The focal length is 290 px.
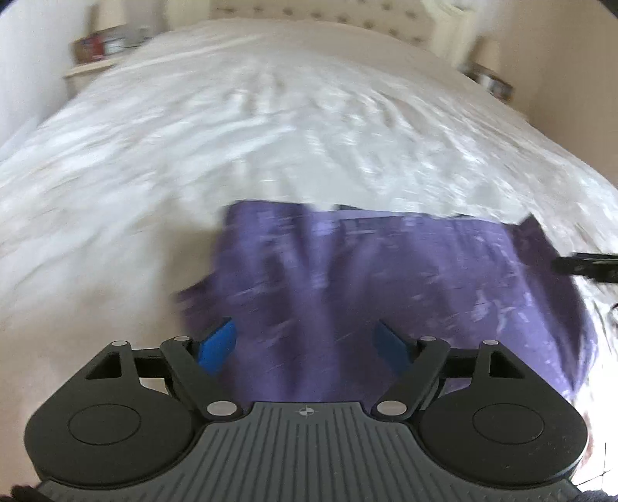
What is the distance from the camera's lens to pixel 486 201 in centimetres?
40.6

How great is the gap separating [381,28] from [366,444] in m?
1.82

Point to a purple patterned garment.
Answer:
[387, 278]

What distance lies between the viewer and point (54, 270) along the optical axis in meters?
0.23

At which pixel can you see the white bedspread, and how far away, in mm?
[269, 136], 419 mm

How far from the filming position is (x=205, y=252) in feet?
0.88

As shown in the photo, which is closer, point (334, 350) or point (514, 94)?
point (334, 350)

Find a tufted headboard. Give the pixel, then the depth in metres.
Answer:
[316, 11], 1.114 metres

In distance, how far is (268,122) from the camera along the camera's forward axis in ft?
1.47

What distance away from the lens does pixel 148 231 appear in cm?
27.4

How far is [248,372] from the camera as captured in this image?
18.3 centimetres

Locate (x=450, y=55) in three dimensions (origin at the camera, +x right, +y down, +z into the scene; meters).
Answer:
(0.932, -1.295, 1.302)

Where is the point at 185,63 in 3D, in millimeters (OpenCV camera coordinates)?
(-347, -582, 656)

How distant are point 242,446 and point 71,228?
1.129 feet

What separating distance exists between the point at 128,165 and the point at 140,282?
20.5 cm

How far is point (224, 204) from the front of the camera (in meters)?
0.32

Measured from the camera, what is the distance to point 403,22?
115.7cm

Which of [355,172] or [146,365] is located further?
[355,172]

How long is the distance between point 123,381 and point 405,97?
32.12 inches

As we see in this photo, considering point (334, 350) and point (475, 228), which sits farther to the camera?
point (475, 228)
